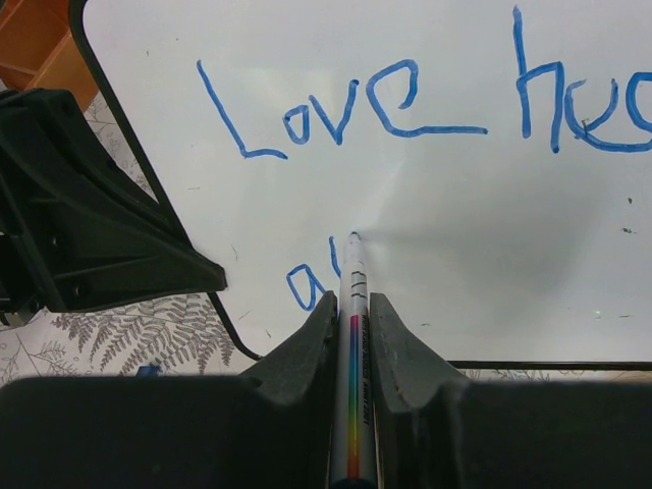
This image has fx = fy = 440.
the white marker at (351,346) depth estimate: 11.6 cm.
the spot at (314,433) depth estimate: 6.6 cm.
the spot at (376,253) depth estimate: 20.6 cm.
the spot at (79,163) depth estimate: 22.3 cm.
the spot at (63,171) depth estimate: 21.1 cm.
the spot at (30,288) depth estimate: 22.6 cm.
